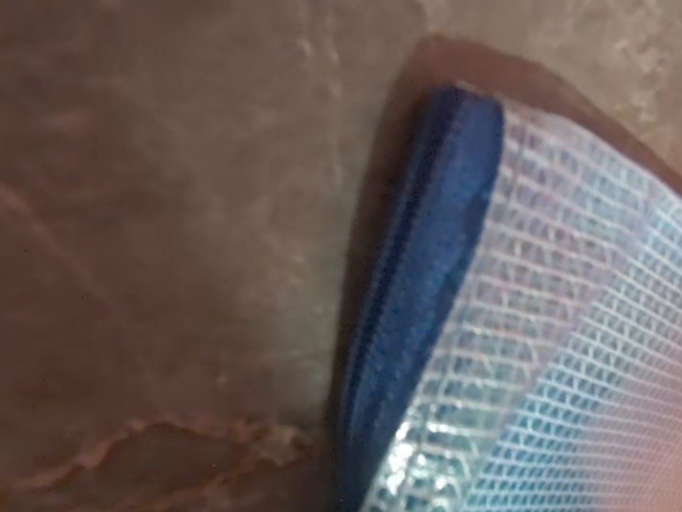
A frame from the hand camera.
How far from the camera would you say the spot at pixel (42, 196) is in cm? 5.1
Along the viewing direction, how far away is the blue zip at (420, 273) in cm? 7.5
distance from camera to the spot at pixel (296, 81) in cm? 6.0
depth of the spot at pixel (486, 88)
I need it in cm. 7.5
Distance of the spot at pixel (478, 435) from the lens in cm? 9.5
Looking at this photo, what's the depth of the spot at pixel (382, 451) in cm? 8.2
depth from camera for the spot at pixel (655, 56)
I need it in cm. 9.3
